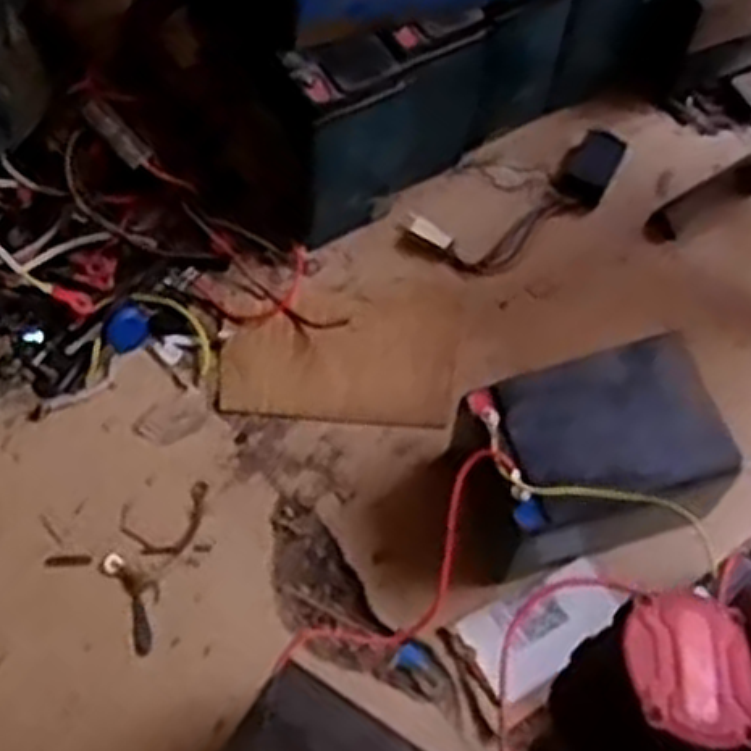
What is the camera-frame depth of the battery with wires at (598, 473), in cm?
76.1
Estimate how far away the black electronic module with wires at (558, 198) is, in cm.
92.7
